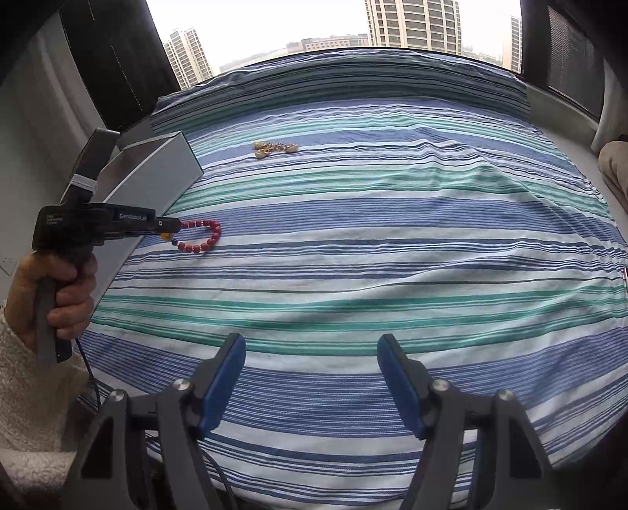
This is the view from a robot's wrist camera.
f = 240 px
depth of the spot at (246,89): 20.1 inches.
the spot at (447,245) range from camera: 8.7 inches.
real distance the spot at (245,88) to the spot at (236,456): 30.0 inches.
further back: the spot at (245,88) or the spot at (236,456): The spot at (245,88).
shallower of the spot at (402,390) and the spot at (480,378): The spot at (402,390).
the spot at (344,189) camera depth: 11.7 inches.
real distance the spot at (344,189) to the spot at (246,89): 19.9 inches.
distance the spot at (480,378) to the spot at (447,245): 5.4 inches.
